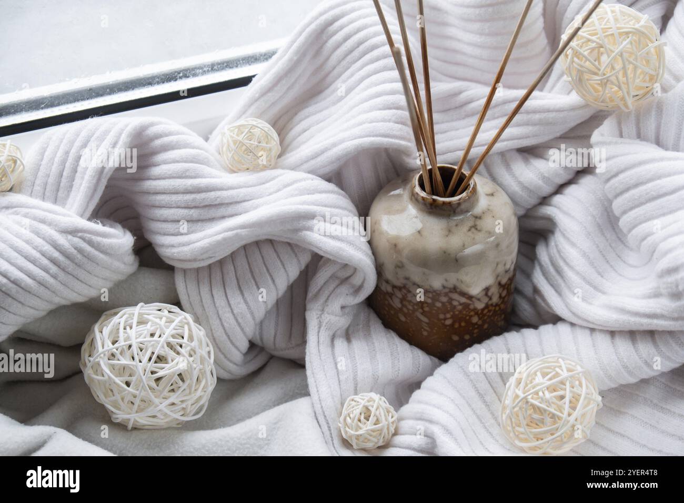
Q: Depth reading at the reed diffuser stick located at (411, 114), in inches?
A: 20 inches
Q: Could you estimate how far the large woven white ball located at (149, 366) is from the camera, in inches?
A: 22 inches
Q: Please tell me the depth of the vase neck opening located at (444, 201) as seen from the camera. [inches]
A: 22 inches
Q: Could you estimate how far the glossy glazed vase located at (444, 262) is from the camera, in inches?
A: 23 inches
Q: Measure the reed diffuser stick located at (411, 114) to the vase neck opening located at (444, 201), straight line. [inches]
A: 3 inches
Q: the depth at the spot at pixel (464, 103), in inches?
A: 25 inches
Q: Which has more distance from the camera: the spot at pixel (36, 111) or the spot at pixel (328, 420)?
A: the spot at pixel (36, 111)
Q: how far away is the spot at pixel (526, 64) from the camera in this shot
[inches]
A: 25 inches
